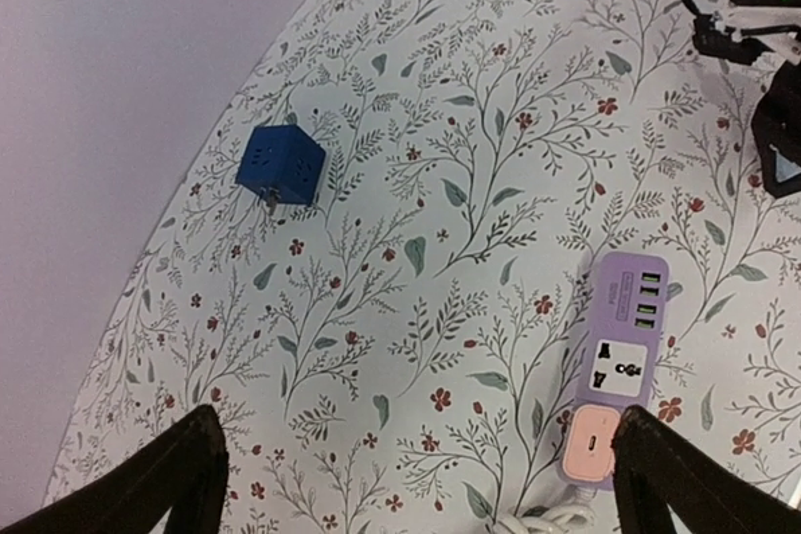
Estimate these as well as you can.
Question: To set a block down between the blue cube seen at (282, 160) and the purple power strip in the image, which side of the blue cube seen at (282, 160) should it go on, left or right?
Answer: Right.

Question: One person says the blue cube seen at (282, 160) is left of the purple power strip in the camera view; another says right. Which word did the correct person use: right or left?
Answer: Left.

